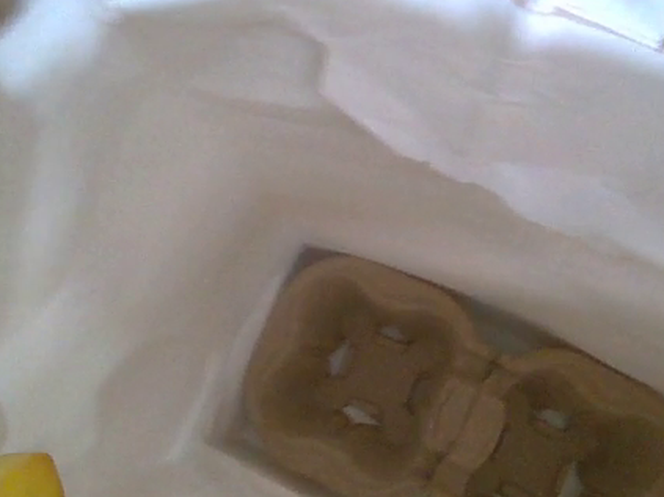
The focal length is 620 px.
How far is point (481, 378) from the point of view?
0.935 feet

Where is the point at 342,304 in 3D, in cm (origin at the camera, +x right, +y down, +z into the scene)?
(0.6, 2.9, 31.9)

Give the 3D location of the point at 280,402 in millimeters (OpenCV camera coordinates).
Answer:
(-25, 76, 305)

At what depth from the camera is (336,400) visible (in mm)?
335

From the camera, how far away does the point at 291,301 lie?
0.991 ft

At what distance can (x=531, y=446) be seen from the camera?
31.4cm

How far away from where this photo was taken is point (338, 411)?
13.10 inches

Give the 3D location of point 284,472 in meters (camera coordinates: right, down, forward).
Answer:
(-0.022, 0.107, 0.294)

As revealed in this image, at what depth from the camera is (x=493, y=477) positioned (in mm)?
308

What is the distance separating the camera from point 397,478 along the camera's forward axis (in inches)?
10.81

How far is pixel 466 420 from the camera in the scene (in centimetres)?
27.8

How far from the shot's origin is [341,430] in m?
0.31
